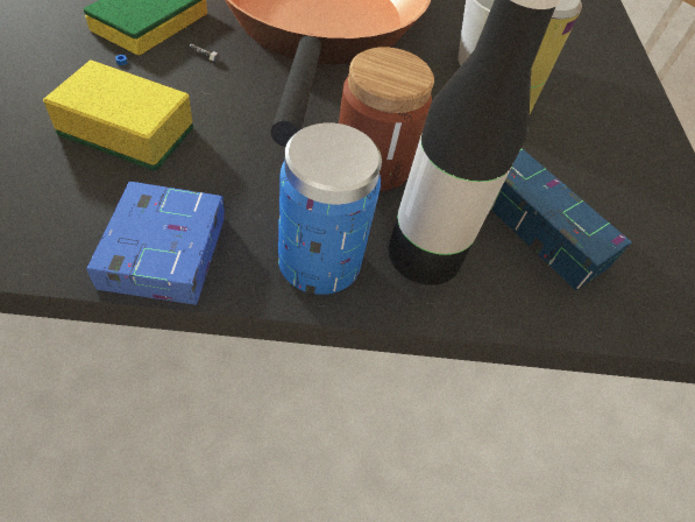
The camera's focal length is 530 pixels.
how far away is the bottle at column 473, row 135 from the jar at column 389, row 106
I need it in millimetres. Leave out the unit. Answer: 107
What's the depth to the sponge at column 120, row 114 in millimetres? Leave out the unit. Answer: 427
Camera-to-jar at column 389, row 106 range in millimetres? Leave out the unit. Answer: 388
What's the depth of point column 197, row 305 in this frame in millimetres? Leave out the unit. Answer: 378
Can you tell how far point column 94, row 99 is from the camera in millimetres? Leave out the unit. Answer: 433
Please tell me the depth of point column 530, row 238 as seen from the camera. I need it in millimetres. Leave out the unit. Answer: 442
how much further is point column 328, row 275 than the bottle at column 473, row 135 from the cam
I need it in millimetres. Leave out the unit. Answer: 72
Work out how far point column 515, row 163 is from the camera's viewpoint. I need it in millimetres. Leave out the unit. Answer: 452
